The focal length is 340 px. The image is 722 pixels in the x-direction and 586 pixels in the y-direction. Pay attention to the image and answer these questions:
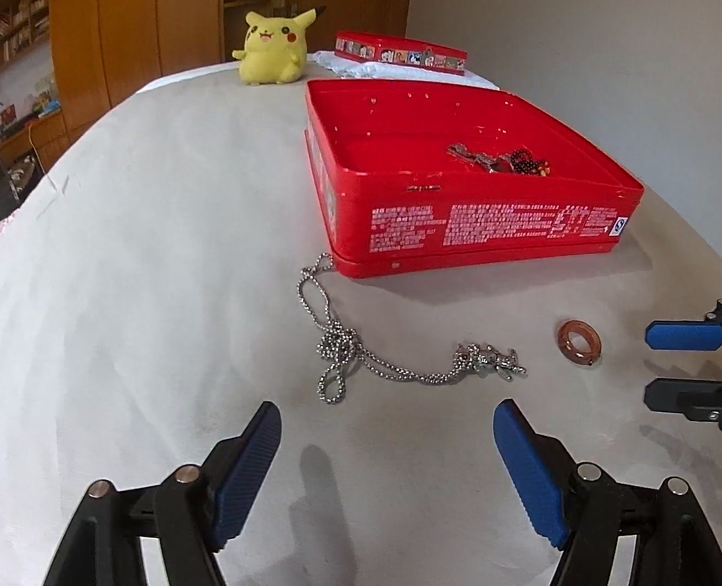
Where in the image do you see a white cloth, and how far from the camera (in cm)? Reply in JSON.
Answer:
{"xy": [352, 68], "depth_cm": 56.6}

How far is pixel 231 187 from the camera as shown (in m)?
0.259

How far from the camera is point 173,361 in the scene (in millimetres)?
150

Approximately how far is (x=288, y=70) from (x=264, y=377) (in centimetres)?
58.4

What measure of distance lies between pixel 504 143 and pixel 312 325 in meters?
0.346

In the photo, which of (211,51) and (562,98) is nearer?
(562,98)

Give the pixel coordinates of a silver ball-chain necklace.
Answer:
[338, 343]

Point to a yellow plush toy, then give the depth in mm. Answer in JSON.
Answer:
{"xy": [274, 49], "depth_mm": 469}

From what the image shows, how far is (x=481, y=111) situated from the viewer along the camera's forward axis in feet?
1.140

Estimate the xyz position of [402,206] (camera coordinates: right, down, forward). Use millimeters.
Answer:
(21, -43, 165)

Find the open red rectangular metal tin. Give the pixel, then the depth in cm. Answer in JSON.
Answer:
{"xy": [470, 225], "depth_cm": 18.3}

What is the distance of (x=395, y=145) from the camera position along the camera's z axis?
330mm

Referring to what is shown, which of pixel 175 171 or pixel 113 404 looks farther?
pixel 175 171

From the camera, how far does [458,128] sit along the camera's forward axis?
361 mm

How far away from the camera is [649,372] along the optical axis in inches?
6.00

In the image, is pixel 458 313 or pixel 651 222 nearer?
pixel 458 313

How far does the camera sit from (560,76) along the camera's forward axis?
98.2 centimetres

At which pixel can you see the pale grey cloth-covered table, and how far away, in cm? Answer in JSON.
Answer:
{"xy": [139, 270], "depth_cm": 19.2}

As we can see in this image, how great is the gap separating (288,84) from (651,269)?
620 mm

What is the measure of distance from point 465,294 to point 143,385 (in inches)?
7.18

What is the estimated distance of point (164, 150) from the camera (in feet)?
1.064

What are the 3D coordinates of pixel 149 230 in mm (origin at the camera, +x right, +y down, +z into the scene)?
(-162, -49, 220)
